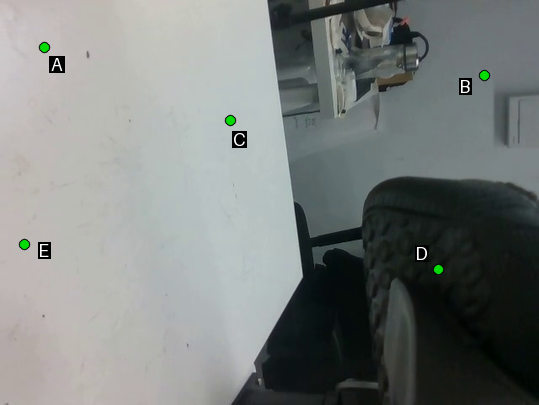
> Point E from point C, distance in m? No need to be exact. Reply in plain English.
Best guess: 0.3 m.
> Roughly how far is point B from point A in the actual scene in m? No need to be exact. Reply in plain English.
2.5 m or so.
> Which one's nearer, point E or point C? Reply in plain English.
That's point E.
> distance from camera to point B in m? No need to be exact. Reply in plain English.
I'd say 2.5 m.
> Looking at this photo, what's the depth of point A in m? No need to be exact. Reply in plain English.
It's about 0.3 m away.
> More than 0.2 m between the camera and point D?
No.
